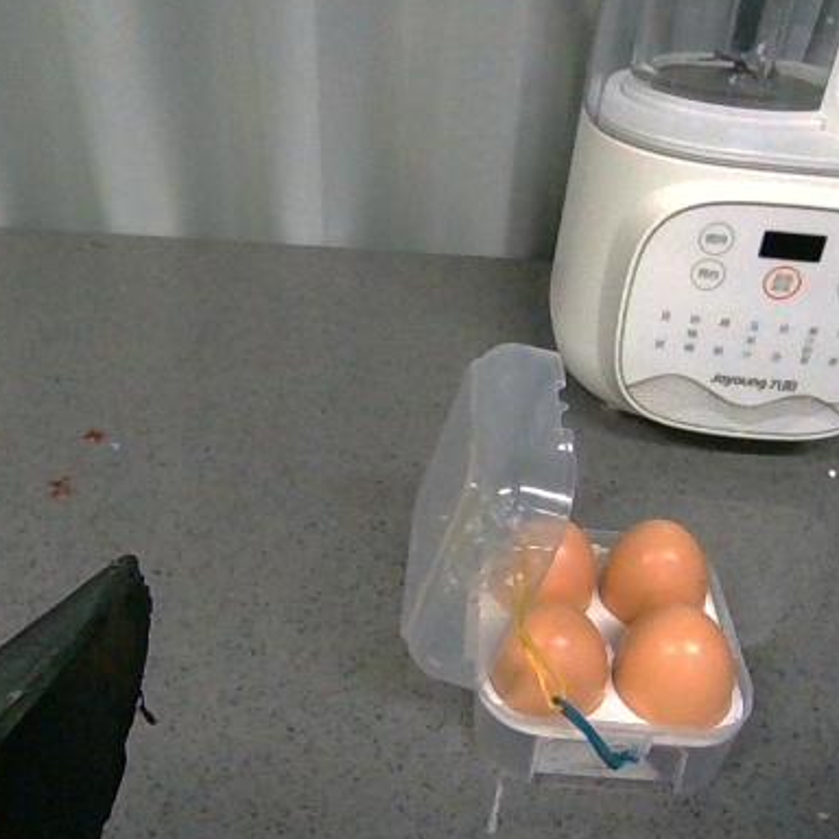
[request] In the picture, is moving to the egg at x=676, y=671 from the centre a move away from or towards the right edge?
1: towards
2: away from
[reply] 1
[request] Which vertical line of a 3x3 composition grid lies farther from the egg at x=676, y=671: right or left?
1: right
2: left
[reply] 2
